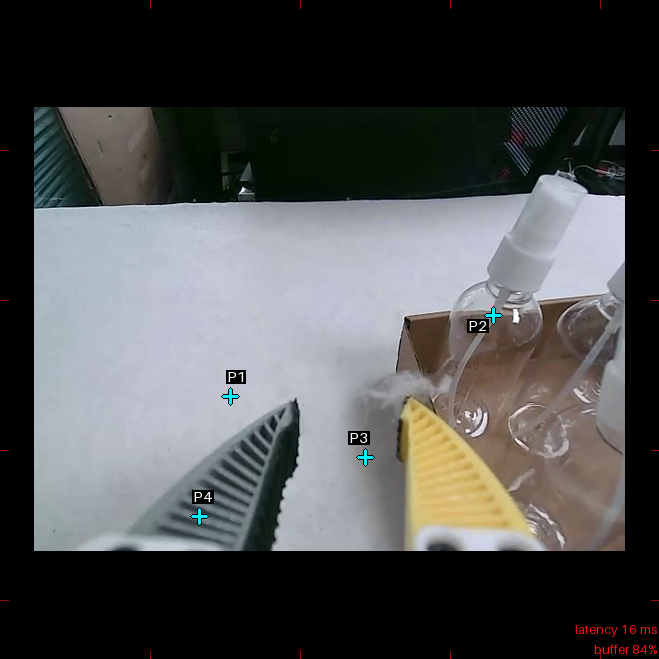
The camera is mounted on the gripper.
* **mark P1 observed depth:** 0.270 metres
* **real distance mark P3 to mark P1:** 0.094 metres
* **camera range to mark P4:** 0.084 metres
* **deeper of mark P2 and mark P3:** mark P3
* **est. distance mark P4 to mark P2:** 0.152 metres
